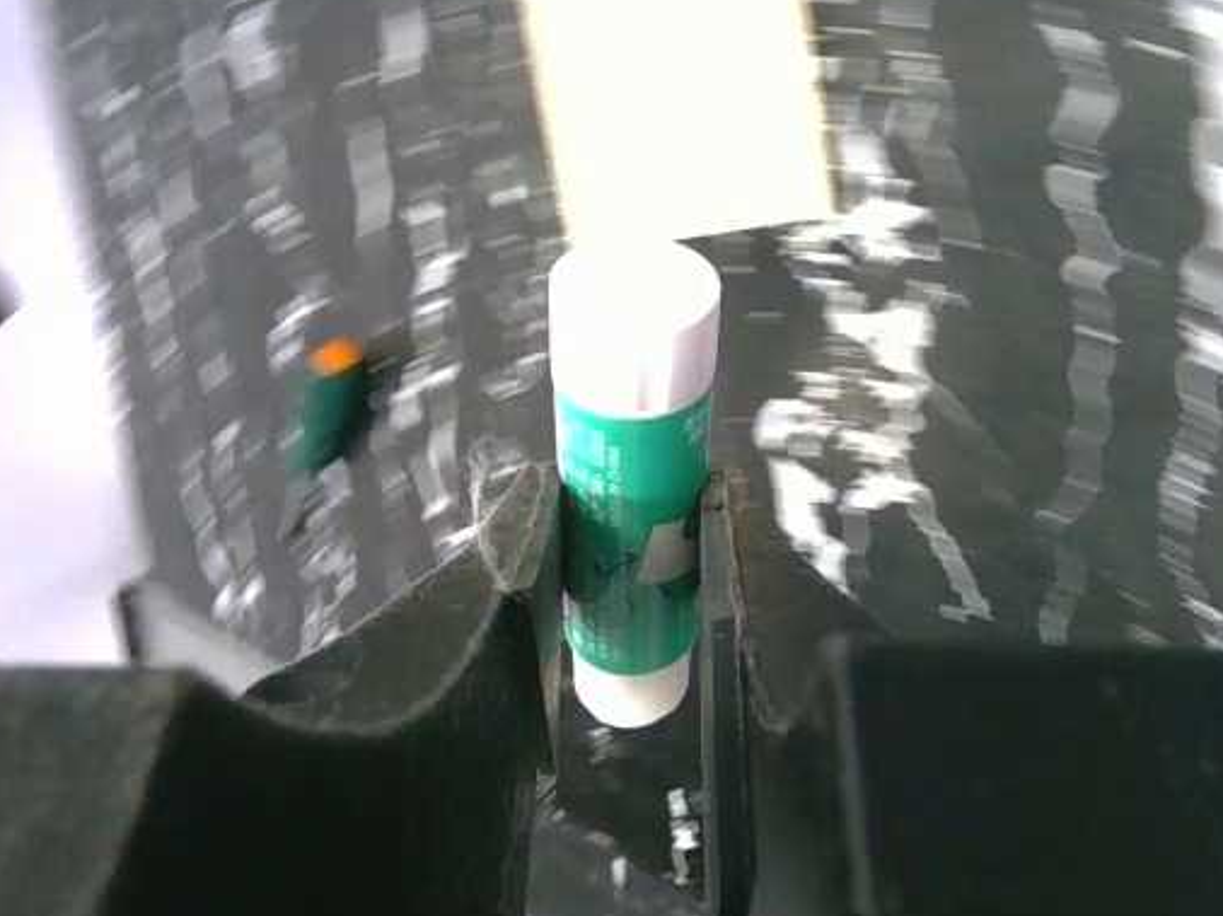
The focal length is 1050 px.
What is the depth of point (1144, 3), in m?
0.251
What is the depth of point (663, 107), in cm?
35.3
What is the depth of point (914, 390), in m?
0.314
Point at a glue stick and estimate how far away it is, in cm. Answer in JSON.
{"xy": [629, 286], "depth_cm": 12.0}
